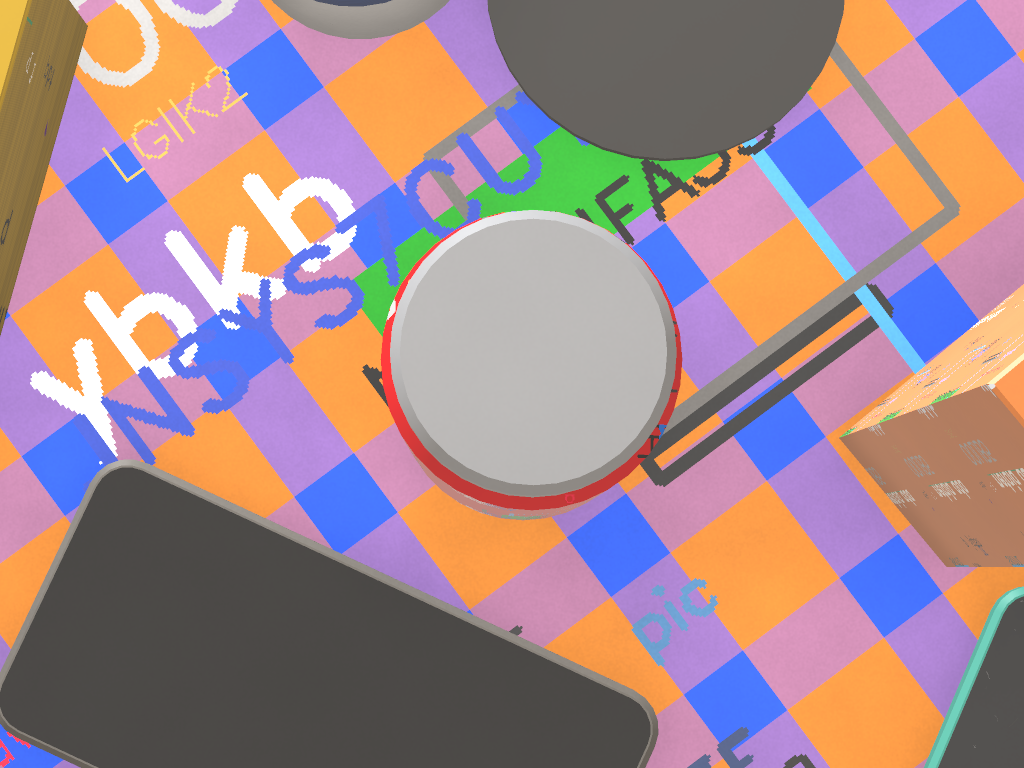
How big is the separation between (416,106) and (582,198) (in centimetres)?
4.7

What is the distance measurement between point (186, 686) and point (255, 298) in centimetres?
9.6

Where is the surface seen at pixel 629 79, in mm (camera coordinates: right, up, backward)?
(29, 75, -675)

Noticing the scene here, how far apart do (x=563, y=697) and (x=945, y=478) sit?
0.410 ft

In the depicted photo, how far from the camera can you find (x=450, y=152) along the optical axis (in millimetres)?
677

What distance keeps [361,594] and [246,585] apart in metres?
0.028

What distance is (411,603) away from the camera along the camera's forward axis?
0.661 m

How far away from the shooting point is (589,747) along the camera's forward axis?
2.163 ft

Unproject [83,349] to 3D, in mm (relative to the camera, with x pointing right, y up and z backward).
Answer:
(-105, 8, -673)

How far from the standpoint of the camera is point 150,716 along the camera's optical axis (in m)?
0.659

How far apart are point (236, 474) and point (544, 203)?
101mm

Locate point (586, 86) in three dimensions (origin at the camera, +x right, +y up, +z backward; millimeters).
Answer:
(18, 73, -674)

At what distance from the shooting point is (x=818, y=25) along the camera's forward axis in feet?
2.218

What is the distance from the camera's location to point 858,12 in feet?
2.232

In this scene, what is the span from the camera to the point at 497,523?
671 mm

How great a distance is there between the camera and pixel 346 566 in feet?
2.170

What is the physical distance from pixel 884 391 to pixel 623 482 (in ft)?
0.224

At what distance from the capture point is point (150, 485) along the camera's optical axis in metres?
0.662
